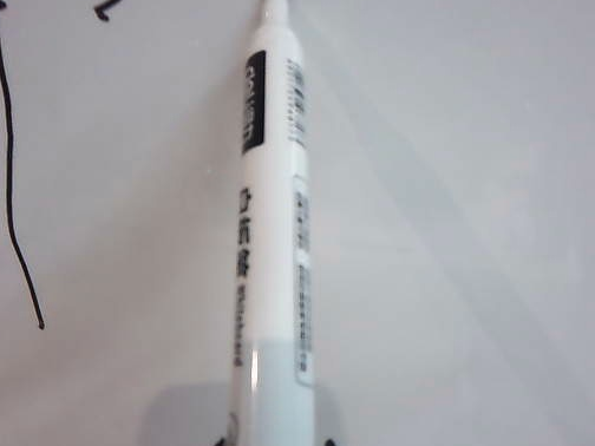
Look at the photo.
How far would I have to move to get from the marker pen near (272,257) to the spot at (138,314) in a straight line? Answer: Approximately 5.0 in.
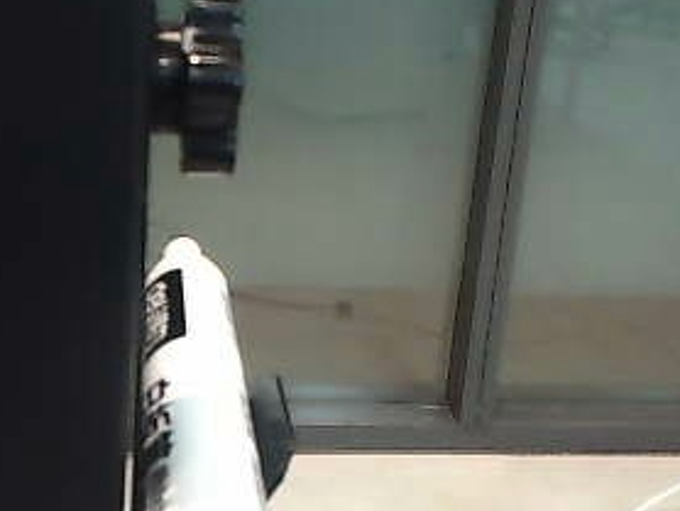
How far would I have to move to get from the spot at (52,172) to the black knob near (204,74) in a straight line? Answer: Approximately 0.8 in.
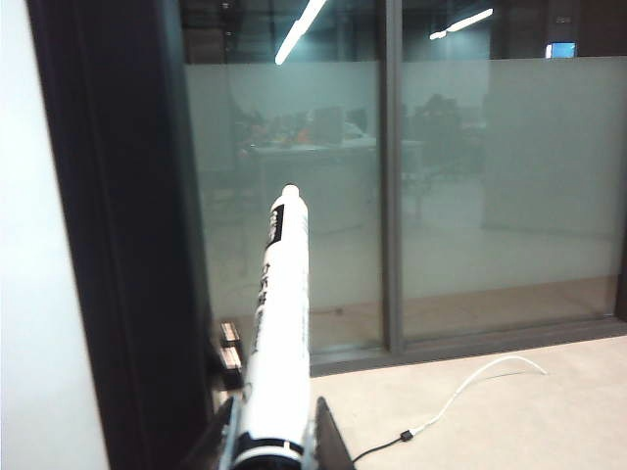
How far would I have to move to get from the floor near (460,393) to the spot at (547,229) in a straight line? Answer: Approximately 28.3 in.
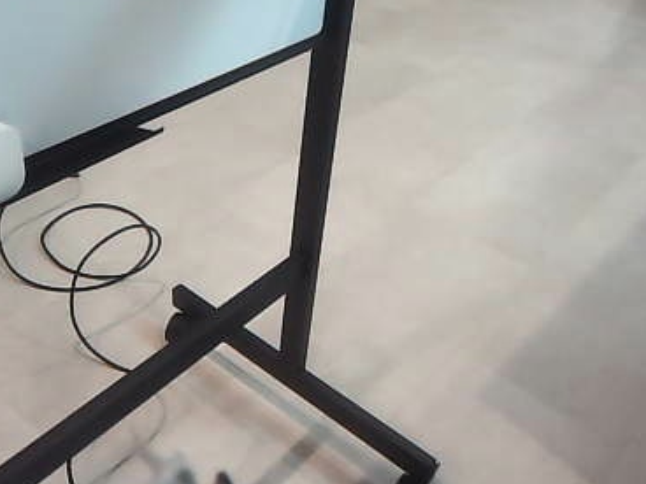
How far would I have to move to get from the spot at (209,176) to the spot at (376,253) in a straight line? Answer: Approximately 17.5 in.
